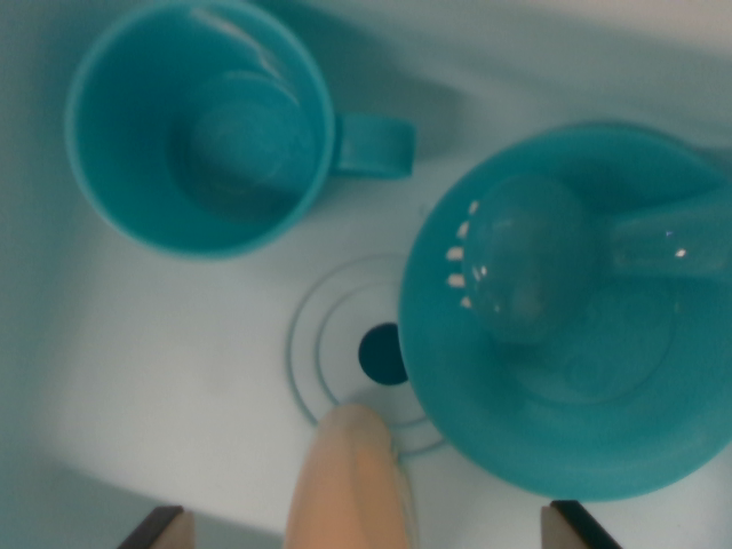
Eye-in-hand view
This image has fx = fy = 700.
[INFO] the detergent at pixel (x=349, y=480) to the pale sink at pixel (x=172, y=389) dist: 7 cm.
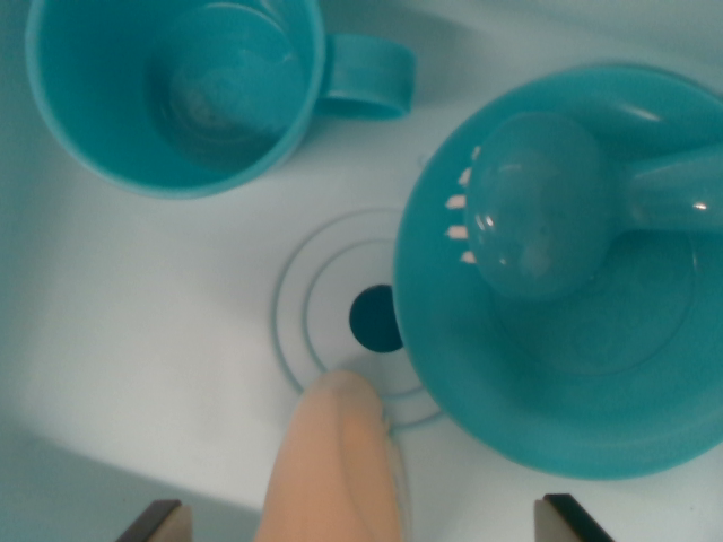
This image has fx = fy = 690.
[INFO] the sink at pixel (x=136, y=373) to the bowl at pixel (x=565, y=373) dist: 11 cm.
